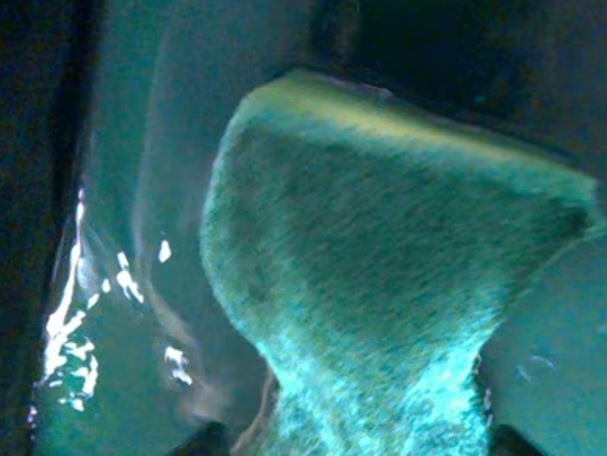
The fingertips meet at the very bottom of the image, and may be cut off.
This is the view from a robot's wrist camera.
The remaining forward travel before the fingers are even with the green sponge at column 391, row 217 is 0.5 centimeters.
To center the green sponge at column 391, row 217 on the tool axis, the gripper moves 0.6 centimeters to the right and 4.4 centimeters up.
